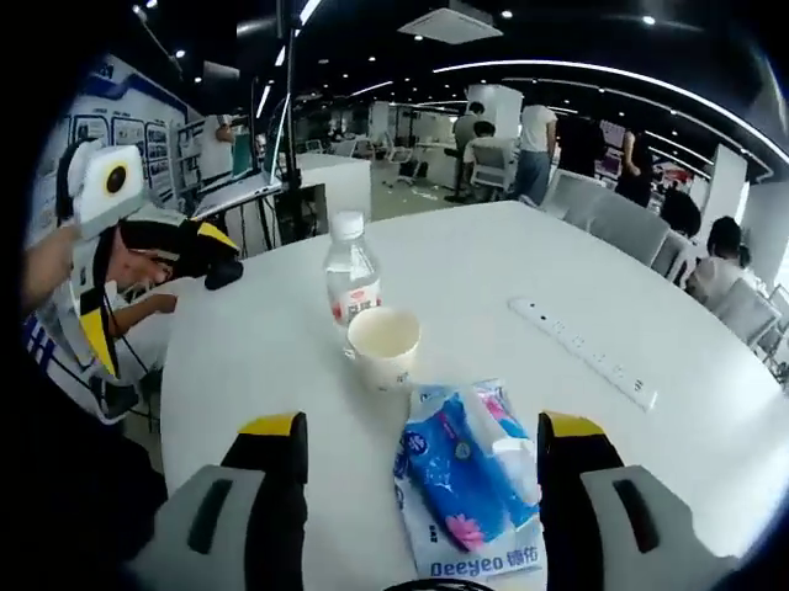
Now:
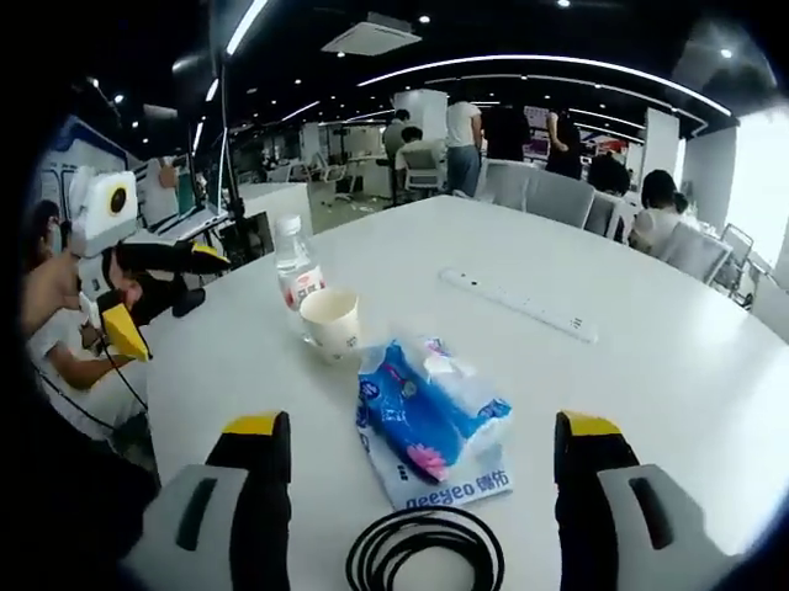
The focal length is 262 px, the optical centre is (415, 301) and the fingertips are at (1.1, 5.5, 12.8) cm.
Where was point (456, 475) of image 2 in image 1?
[491, 550]
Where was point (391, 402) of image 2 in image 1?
[438, 463]
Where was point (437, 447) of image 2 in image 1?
[478, 520]
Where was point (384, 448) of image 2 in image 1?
[418, 505]
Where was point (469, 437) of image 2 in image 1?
[518, 526]
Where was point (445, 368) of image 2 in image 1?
[512, 447]
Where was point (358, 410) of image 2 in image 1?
[397, 457]
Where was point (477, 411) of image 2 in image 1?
[535, 502]
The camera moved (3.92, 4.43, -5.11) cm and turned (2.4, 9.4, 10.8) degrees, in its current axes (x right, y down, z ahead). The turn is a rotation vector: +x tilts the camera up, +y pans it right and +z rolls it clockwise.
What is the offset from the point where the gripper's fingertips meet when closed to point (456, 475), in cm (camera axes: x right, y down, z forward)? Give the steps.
Match in image 1: (491, 550)
Lens distortion: too large to triangulate
Estimated depth ≈ 19.0 cm
Right of the camera ≈ 3.6 cm
Down from the camera ≈ 15.3 cm
From the fingertips = (right, down, depth) - fingertips = (3.6, 15.3, 19.0) - (1.1, 5.5, 12.8) = (2.5, 9.8, 6.2) cm
Is that point where the fingertips would close? no
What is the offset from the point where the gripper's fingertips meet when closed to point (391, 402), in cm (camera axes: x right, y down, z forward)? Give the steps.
Match in image 1: (438, 463)
Lens distortion: too large to triangulate
Estimated depth ≈ 23.6 cm
Right of the camera ≈ -2.3 cm
Down from the camera ≈ 9.6 cm
From the fingertips = (right, down, depth) - fingertips = (-2.3, 9.6, 23.6) - (1.1, 5.5, 12.8) = (-3.4, 4.1, 10.8) cm
Is that point where the fingertips would close? no
